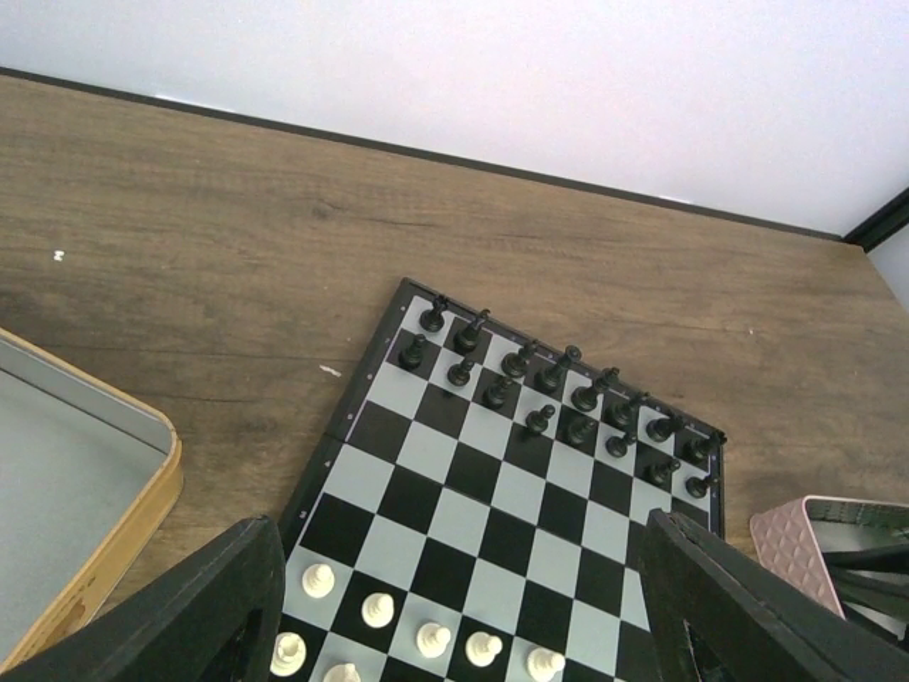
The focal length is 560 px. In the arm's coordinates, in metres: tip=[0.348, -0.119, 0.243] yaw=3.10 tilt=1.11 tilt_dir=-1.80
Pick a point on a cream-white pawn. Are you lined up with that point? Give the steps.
Cream-white pawn: at (289, 654)
Where the gripper would land, going straight down: (299, 681)
Gap right in the picture ≈ -0.009 m
Gap up in the picture ≈ 0.008 m
Picture right, in the arm's axes = (cos(yaw), sin(yaw)) = (cos(3.10), sin(3.10)) = (-0.999, 0.042)
Picture up, in the arm's axes = (-sin(yaw), cos(yaw)) = (-0.042, -0.999)
Move = gap right * picture right + gap up * picture up = -0.009 * (-0.999, 0.042) + 0.008 * (-0.042, -0.999) = (0.009, -0.008) m
Goal = tip + move = (0.348, -0.119) + (0.009, -0.008) = (0.357, -0.127) m
Length of the move = sqrt(0.009^2 + (-0.008)^2) = 0.012 m
Lined up (within 0.02 m)? 0.012 < 0.02, so yes
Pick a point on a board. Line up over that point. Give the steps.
Board: at (500, 529)
Where the gripper would land, going straight down: (299, 681)
Gap right in the picture ≈ 0.103 m
Gap up in the picture ≈ 0.081 m
Picture right, in the arm's axes = (cos(yaw), sin(yaw)) = (cos(3.10), sin(3.10)) = (-0.999, 0.042)
Picture up, in the arm's axes = (-sin(yaw), cos(yaw)) = (-0.042, -0.999)
Move = gap right * picture right + gap up * picture up = 0.103 * (-0.999, 0.042) + 0.081 * (-0.042, -0.999) = (-0.106, -0.077) m
Goal = tip + move = (0.348, -0.119) + (-0.106, -0.077) = (0.242, -0.196) m
Length of the move = sqrt((-0.106)^2 + (-0.077)^2) = 0.131 m
Already lined up (within 0.02 m)? 0.131 >= 0.02, so no
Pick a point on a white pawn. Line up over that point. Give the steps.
White pawn: at (480, 647)
Where the gripper would land, going straight down: (299, 681)
Gap right in the picture ≈ 0.087 m
Gap up in the picture ≈ 0.017 m
Picture right, in the arm's axes = (cos(yaw), sin(yaw)) = (cos(3.10), sin(3.10)) = (-0.999, 0.042)
Picture up, in the arm's axes = (-sin(yaw), cos(yaw)) = (-0.042, -0.999)
Move = gap right * picture right + gap up * picture up = 0.087 * (-0.999, 0.042) + 0.017 * (-0.042, -0.999) = (-0.088, -0.013) m
Goal = tip + move = (0.348, -0.119) + (-0.088, -0.013) = (0.260, -0.132) m
Length of the move = sqrt((-0.088)^2 + (-0.013)^2) = 0.089 m
Already lined up (within 0.02 m)? 0.089 >= 0.02, so no
